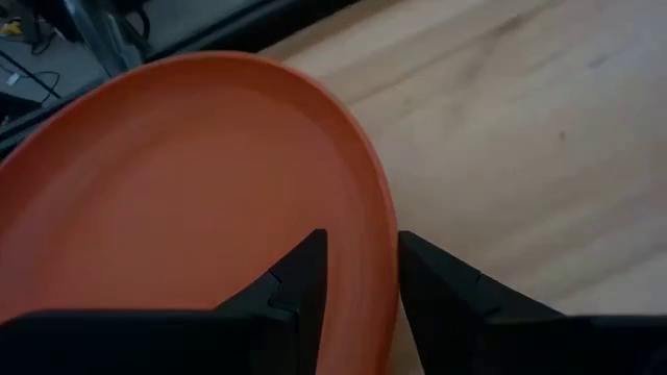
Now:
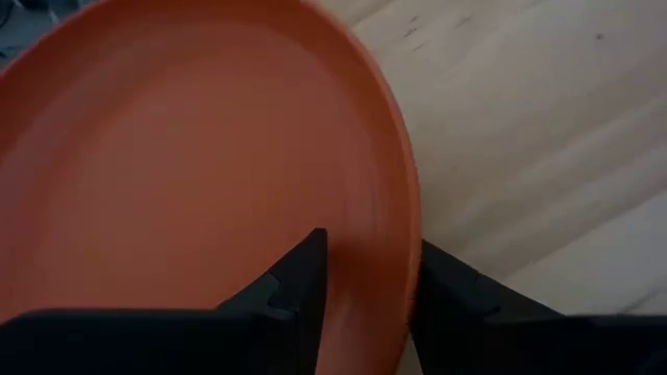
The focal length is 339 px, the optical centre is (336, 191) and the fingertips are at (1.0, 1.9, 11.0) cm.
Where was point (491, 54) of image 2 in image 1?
[471, 138]
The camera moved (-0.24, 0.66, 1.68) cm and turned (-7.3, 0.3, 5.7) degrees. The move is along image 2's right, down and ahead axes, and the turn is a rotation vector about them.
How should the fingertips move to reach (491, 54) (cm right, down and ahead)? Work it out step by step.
Match in image 1: (471, 138)
Lens distortion: small
Without the rotation = (471, 138) rotated by (7.3, -0.3, -5.7) degrees = (465, 79)
Parallax in x = 465 − 491 = -26 px
Pixels from centre = 465 − 336 = 129 px
Depth = (focal length × move right − pixels from centre × move ahead) ÷ parallax = (339 × (-0.24) − 129 × 1.68) ÷ (-26) = (-81.36 − 216.72) ÷ (-26) = -298.08 ÷ (-26) = 11.5 cm
Right of the camera = (x − centre x) × depth ÷ focal length = (491 − 336) × 11.5 ÷ 339 = 5.3 cm
Down from the camera = (y − centre y) × depth ÷ focal length = (54 − 191) × 11.5 ÷ 339 = -4.6 cm
Offset = (right, down, depth) − fingertips = (5.3, -4.6, 11.5) − (1.0, 1.9, 11.0) = (4.3, -6.5, 0.5) cm
Would the fingertips close on that exact spot? no
